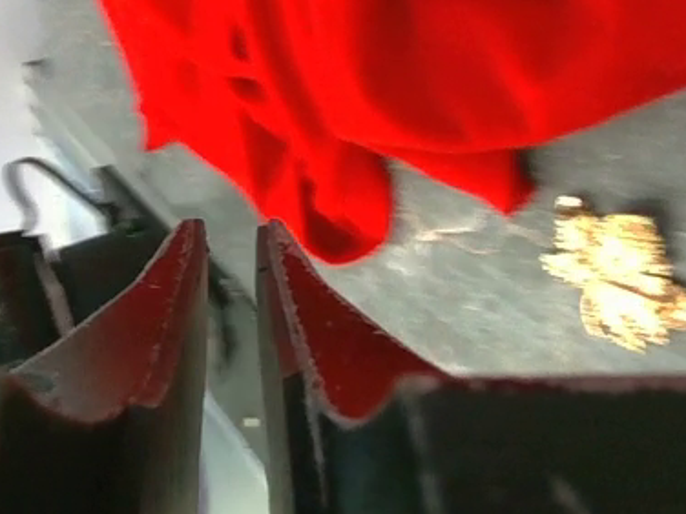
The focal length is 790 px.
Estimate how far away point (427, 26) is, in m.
0.19
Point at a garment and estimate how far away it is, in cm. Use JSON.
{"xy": [353, 24], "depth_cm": 18.8}
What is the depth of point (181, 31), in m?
0.31
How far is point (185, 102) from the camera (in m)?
0.40
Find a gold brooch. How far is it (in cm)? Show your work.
Position in the image: (610, 261)
Edges: (569, 195), (659, 344)
Span in pixels = √((659 − 569)² + (344 − 195)²) = 174 px
Actual span ≈ 4.1 cm
Depth = focal length × actual span ÷ span in pixels = 790 × 4.1 ÷ 174 = 18.6 cm
